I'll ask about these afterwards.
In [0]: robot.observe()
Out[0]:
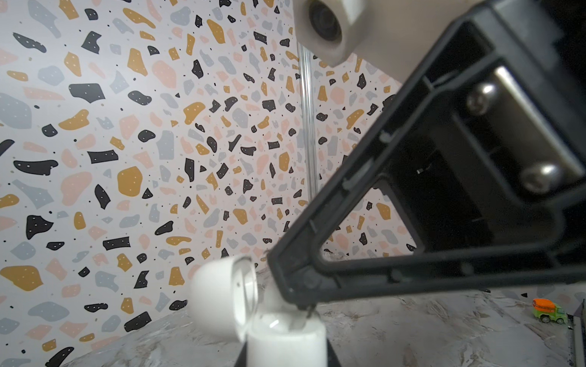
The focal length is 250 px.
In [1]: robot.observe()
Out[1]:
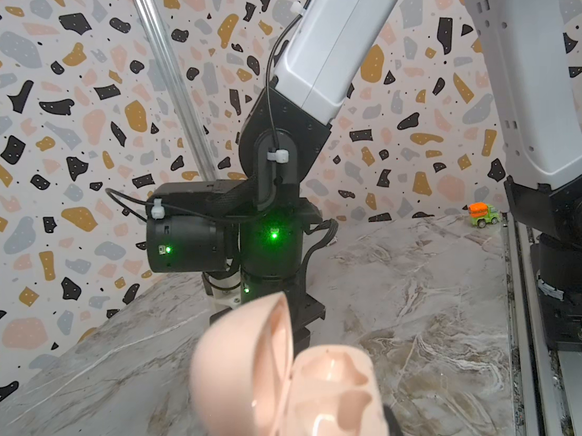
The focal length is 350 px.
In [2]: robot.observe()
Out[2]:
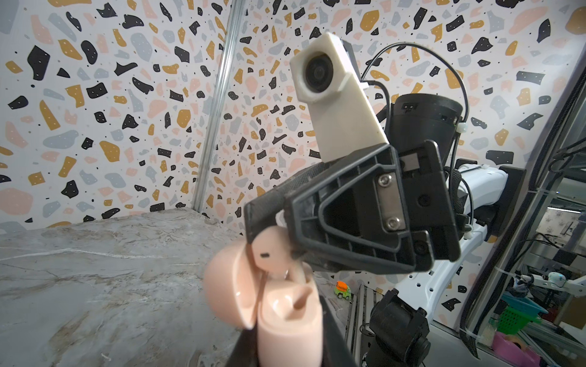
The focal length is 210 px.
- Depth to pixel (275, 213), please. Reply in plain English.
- 4 in from the camera.
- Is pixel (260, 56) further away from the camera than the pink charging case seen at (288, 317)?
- yes
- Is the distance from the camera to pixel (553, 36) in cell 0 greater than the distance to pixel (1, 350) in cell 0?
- no
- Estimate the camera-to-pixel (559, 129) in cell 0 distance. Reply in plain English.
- It's about 2 in away.
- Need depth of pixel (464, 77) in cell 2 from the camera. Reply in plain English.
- Depth: 23 in.
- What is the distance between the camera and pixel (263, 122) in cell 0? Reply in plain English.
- Roughly 34 in from the viewpoint.
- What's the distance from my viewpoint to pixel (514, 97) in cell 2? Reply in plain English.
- About 21 in from the camera.
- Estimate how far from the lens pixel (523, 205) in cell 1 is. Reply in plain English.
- Roughly 14 in.
